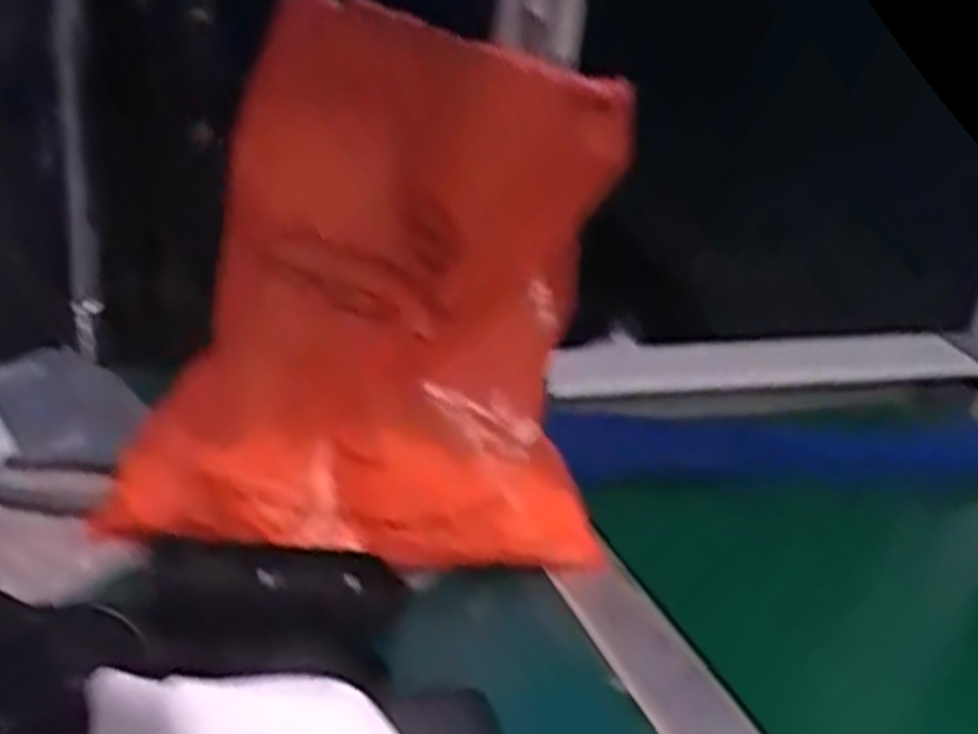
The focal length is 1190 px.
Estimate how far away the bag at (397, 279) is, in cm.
53.9
